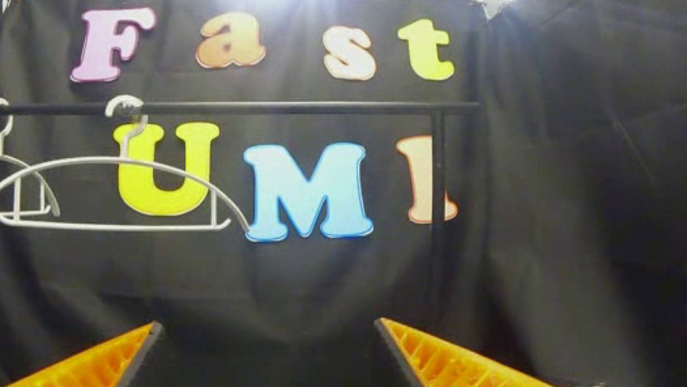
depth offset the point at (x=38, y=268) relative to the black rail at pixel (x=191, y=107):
0.448 m
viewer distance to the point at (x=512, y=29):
1.210 m
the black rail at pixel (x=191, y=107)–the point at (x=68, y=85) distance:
0.892 m
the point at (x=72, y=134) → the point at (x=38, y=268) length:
0.463 m
